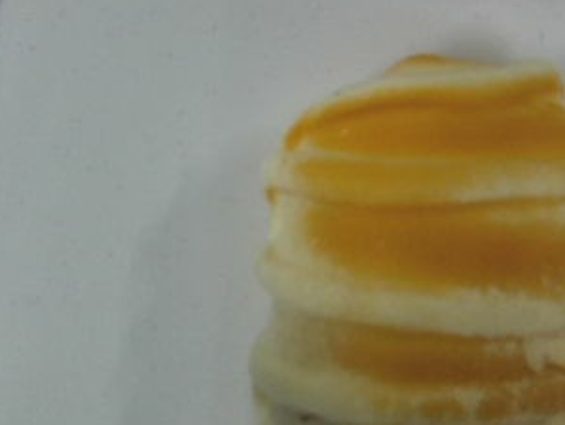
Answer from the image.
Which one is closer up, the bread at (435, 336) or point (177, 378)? The bread at (435, 336).
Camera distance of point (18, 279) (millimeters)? 188 mm.
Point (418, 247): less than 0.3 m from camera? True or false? True.
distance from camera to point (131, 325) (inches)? 7.5 in.
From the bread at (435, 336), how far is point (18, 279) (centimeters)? 9.0 cm.
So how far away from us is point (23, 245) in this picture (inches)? 7.4 in.
